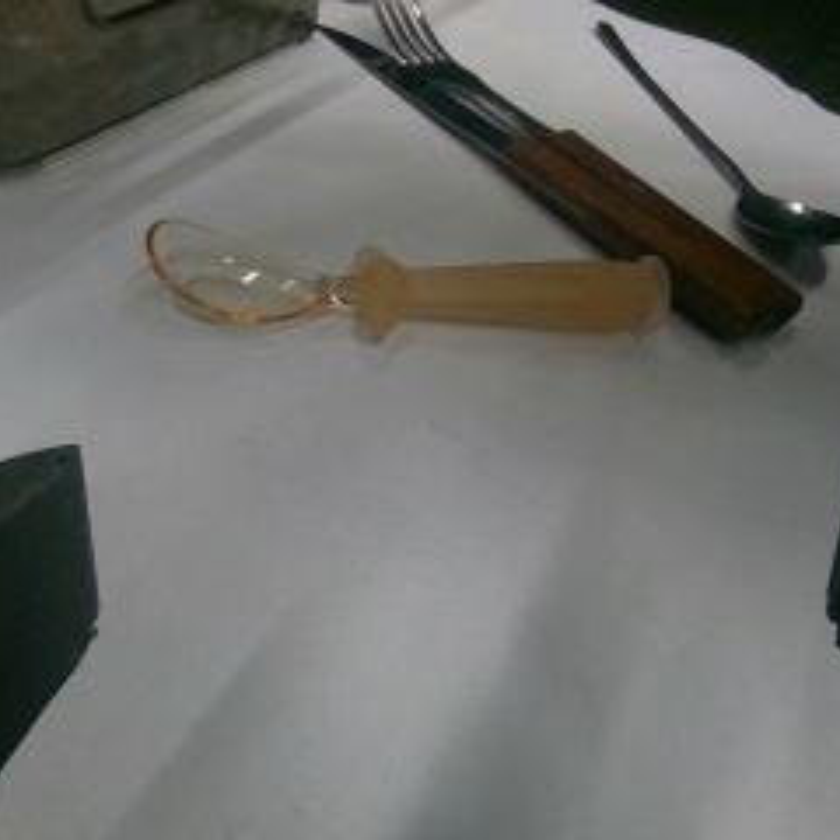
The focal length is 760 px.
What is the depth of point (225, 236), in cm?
20.0
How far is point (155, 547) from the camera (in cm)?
13.8
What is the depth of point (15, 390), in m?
0.16
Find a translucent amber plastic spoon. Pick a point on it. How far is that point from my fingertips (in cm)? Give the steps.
Where the fingertips would meet: at (461, 463), depth ≈ 11.2 cm
Translucent amber plastic spoon: at (579, 295), depth ≈ 19.1 cm
Forward = object depth − fingertip depth = 19.1 − 11.2 = 7.9 cm
Right of the fingertips ≈ 3.7 cm
Down from the fingertips ≈ -3.8 cm
Distance = √(forward² + right² + down²) = √(7.9² + 3.7² + (-3.8)²) = 9.5 cm
